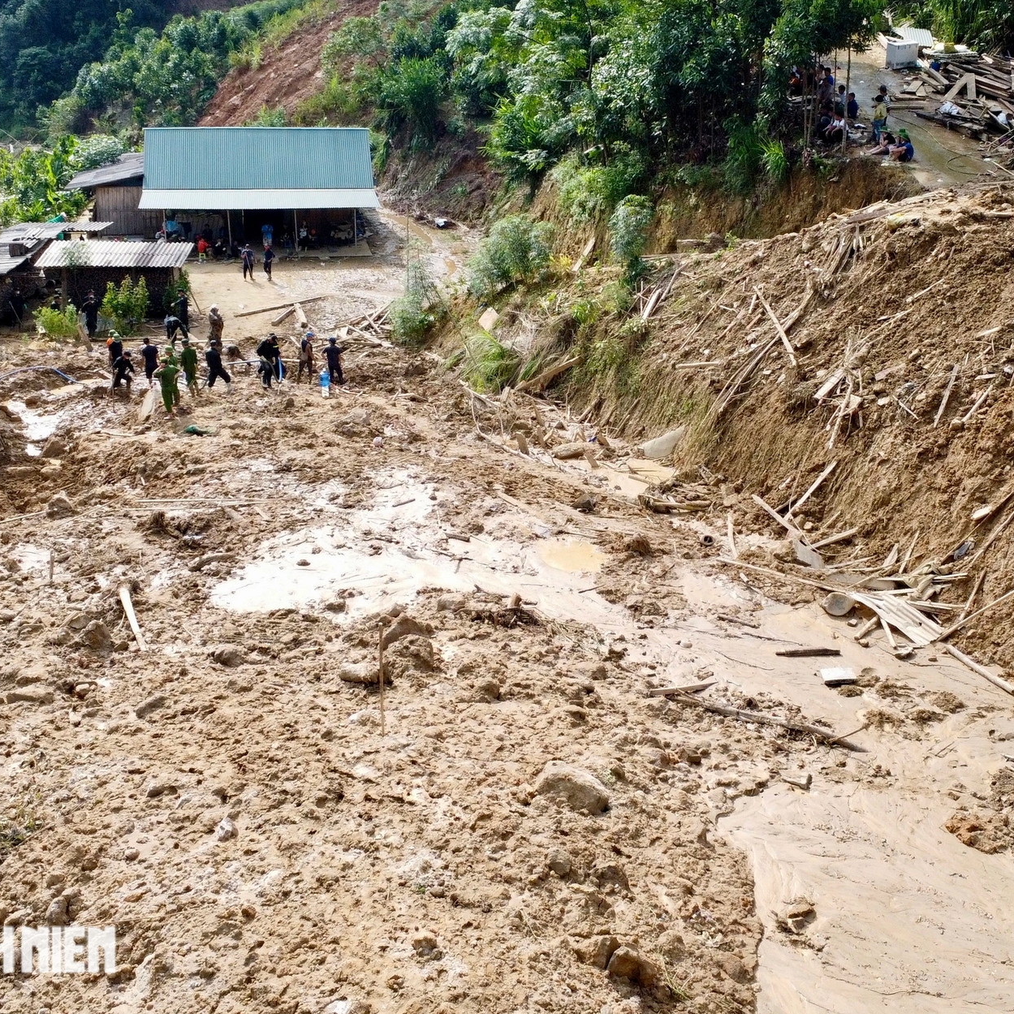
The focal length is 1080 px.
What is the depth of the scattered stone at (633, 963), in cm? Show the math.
Endpoints: (609, 958), (661, 975)
Physical size: about 37.0 cm
Size in the image = sqrt((661 - 609)^2 + (975 - 958)^2) = 55 px
Depth = focal length * physical size / size in the image = 1080 * 37.0 / 55 = 726.5 cm
